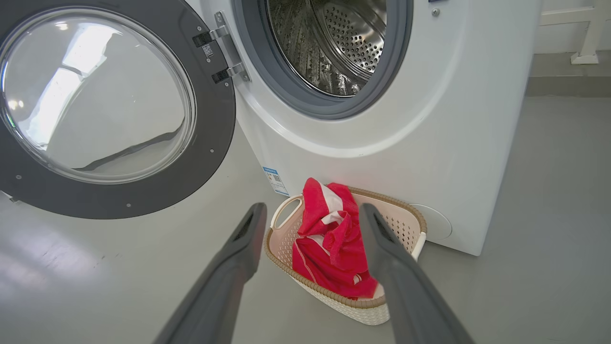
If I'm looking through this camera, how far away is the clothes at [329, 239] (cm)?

Looks like 47 cm.

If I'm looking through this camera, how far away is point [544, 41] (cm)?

Looks like 86 cm.

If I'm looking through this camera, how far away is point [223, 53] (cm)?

Looks like 50 cm.

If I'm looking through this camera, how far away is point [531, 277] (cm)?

Looks like 43 cm.

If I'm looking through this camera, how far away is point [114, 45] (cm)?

Looks like 38 cm.

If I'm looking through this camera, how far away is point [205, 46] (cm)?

Looks like 47 cm.

